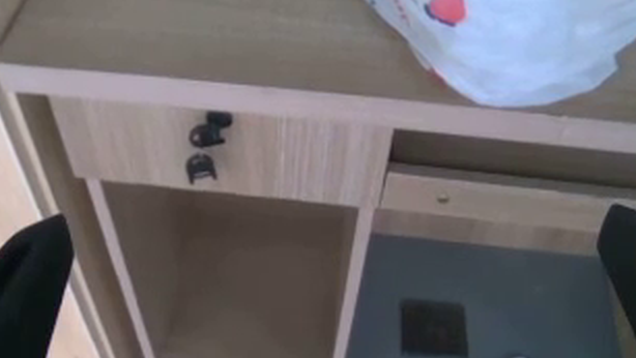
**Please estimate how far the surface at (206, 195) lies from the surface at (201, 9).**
23.2 inches

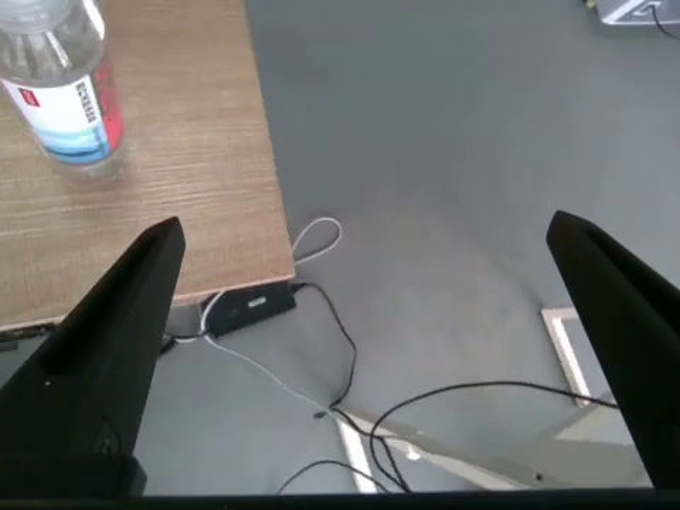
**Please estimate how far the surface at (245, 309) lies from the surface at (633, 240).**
53.2 inches

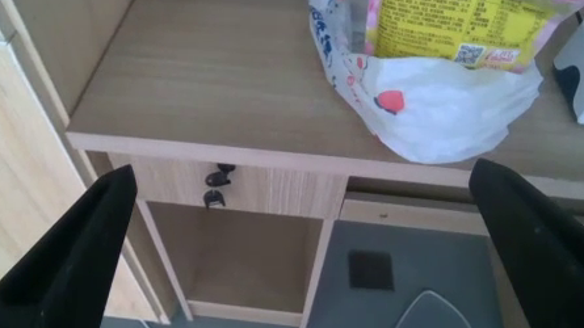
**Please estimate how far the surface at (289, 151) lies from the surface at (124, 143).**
7.1 inches

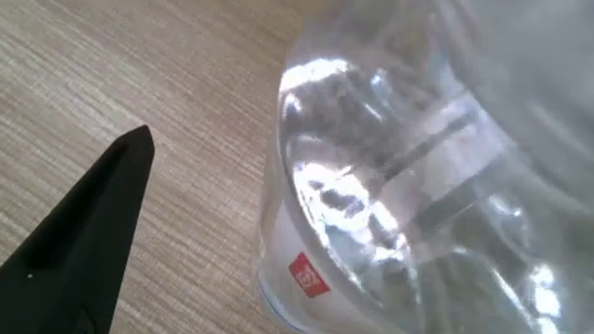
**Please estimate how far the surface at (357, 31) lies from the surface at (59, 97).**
6.4 inches

